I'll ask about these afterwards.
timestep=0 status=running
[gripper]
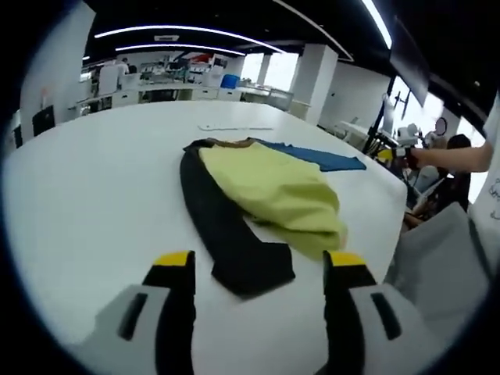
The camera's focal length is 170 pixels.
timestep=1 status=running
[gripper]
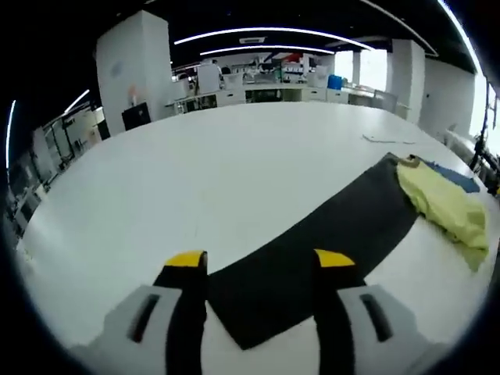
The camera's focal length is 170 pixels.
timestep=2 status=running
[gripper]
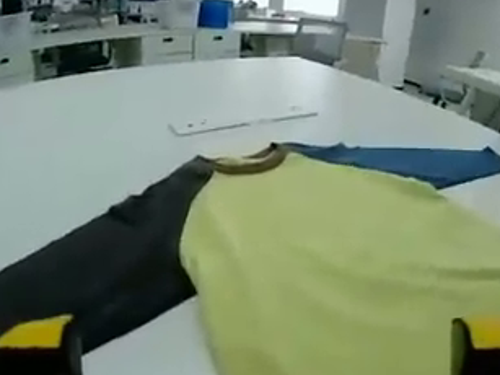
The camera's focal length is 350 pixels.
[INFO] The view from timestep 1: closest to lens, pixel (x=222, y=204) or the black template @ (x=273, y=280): the black template @ (x=273, y=280)
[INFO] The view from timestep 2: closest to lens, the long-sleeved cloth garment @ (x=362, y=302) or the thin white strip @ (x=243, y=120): the long-sleeved cloth garment
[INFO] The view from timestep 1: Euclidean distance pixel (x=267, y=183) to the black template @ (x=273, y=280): 16.0 cm
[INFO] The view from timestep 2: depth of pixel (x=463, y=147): 59.4 cm
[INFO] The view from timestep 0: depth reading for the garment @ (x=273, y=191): 22.8 cm
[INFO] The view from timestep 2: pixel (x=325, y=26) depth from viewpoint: 273.5 cm
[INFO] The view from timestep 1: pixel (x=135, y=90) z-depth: 145.9 cm
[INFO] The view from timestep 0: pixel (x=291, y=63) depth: 453.9 cm
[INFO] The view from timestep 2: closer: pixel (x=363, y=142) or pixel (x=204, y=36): pixel (x=363, y=142)
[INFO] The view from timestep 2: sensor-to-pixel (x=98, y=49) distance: 292.5 cm
